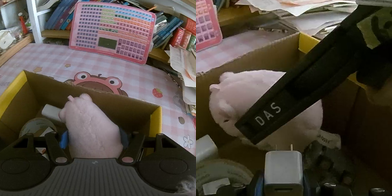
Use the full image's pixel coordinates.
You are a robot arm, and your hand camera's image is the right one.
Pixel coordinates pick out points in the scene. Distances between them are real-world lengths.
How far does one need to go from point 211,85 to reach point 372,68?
0.152 meters

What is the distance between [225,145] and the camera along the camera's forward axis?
0.264 metres

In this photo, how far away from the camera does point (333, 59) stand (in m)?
0.111

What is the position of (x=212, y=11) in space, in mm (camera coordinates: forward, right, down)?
(471, -188, -208)

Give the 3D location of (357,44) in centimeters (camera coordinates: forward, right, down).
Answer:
(10.3, 3.1, -2.6)

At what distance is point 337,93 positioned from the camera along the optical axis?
25.6 cm

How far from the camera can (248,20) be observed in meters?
0.567

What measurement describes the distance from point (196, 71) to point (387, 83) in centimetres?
38.2

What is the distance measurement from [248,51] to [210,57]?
8.3cm

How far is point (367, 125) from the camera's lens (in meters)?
0.235

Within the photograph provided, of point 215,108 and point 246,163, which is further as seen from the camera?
point 246,163

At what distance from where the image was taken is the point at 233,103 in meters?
0.189

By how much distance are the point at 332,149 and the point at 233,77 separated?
0.428 feet

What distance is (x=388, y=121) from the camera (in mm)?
211

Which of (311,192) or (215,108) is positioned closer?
(311,192)

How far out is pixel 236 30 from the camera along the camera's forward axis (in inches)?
21.83

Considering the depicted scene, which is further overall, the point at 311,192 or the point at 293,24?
the point at 293,24

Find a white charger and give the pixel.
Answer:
(283,174)
